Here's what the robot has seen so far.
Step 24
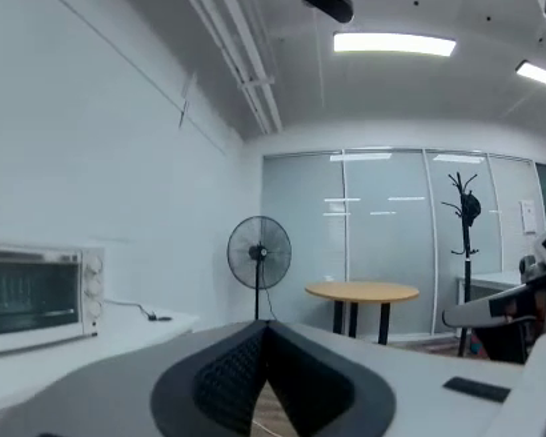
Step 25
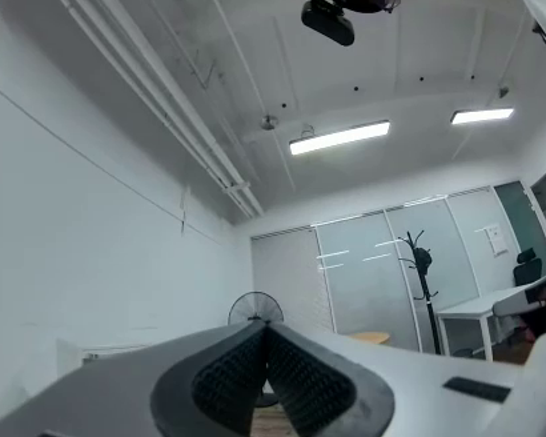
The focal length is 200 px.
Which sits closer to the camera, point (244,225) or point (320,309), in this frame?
Point (320,309)

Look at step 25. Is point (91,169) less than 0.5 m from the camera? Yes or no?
No

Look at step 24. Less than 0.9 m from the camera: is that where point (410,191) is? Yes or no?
No

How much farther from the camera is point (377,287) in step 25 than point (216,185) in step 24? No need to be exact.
0.5 m

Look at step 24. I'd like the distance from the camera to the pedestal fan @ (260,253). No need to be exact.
2.0 m

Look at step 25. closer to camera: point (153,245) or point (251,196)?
Point (153,245)

